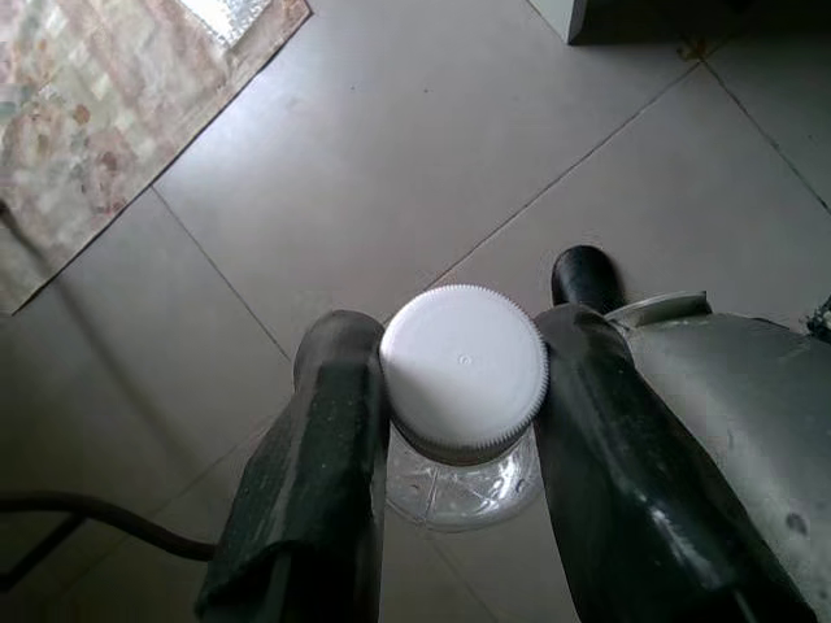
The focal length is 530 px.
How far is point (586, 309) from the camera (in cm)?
9.4
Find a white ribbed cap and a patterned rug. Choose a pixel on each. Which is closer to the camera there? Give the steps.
White ribbed cap: pixel (462, 353), depth ≈ 8.2 cm
Patterned rug: pixel (111, 83), depth ≈ 68.9 cm
Compare the depths: 8.2 < 68.9
Answer: white ribbed cap
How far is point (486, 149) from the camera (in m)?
0.61
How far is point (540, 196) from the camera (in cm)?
60.5
